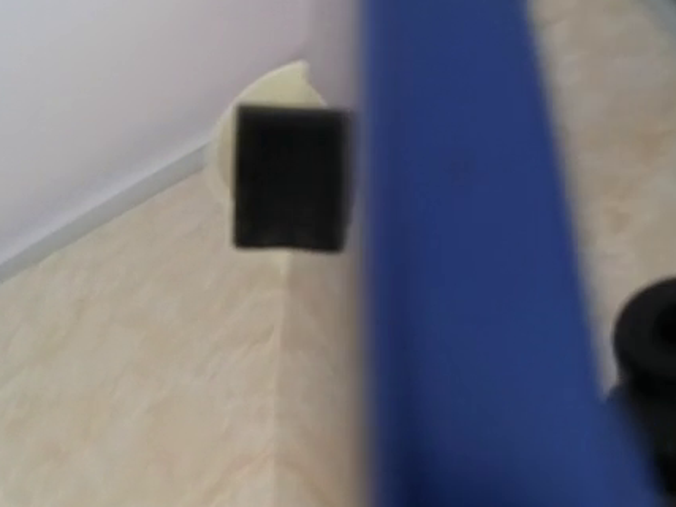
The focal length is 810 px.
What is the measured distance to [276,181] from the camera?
0.11 m

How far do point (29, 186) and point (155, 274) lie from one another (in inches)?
4.73

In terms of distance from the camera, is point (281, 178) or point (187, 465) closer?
point (281, 178)

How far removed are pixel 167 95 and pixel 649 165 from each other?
0.974ft

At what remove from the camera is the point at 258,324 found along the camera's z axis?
0.45 m

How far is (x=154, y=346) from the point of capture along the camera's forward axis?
465 mm

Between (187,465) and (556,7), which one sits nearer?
(187,465)

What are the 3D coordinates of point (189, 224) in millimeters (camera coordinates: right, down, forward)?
(-93, -18, 501)

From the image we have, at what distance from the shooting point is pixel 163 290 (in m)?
0.48

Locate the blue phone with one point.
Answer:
[470,344]

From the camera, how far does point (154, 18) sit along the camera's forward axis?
45.9cm

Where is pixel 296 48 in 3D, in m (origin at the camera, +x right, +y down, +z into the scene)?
(-0.027, -0.131, 0.507)

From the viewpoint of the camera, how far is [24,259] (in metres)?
0.55

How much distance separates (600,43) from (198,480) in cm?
33.4

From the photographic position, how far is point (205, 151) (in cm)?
53.3

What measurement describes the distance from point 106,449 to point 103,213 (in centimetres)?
17.2

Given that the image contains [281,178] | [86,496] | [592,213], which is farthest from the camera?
[86,496]

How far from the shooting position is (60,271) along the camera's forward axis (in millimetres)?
525
